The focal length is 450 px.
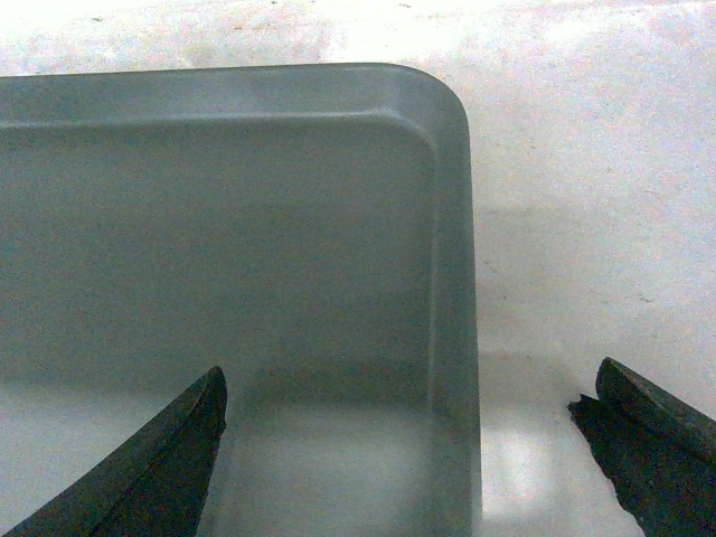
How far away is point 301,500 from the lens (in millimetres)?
94

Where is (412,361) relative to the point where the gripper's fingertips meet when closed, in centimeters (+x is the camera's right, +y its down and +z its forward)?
(0.2, -0.2, 0.8)

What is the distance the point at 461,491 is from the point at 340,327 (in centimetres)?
4.7

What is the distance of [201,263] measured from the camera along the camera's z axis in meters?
0.132

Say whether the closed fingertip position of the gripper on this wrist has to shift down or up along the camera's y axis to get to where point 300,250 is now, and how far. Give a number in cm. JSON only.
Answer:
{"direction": "up", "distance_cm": 3.1}

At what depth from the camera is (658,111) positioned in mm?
147

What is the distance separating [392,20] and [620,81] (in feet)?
0.317

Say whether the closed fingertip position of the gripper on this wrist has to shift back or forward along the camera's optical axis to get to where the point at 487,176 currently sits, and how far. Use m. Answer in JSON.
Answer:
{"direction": "forward", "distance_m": 0.038}

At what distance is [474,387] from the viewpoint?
0.097 metres

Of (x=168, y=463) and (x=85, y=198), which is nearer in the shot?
(x=168, y=463)

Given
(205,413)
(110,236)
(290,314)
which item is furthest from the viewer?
(110,236)

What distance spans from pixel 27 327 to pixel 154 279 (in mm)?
36

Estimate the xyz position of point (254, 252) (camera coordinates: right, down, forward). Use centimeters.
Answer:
(-3.3, -0.7, 13.3)

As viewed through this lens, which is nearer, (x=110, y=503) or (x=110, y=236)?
(x=110, y=503)

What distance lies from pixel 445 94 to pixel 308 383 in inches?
3.91

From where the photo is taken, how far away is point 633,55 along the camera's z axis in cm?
16.3

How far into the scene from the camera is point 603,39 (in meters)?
0.170

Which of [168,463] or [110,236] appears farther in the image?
[110,236]

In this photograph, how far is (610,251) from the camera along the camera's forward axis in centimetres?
12.0

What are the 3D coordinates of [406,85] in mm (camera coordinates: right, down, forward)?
(13, -65, 151)

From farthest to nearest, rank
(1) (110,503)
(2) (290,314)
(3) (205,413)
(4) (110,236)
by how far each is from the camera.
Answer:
(4) (110,236) > (2) (290,314) > (3) (205,413) > (1) (110,503)

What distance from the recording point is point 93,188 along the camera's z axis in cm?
15.7

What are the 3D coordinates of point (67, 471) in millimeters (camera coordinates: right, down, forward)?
(-68, 44, 101)

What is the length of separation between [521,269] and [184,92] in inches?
5.35

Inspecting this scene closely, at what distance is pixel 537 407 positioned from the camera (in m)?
0.100

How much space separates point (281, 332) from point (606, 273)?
0.086 meters

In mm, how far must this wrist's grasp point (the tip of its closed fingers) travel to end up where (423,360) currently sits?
10
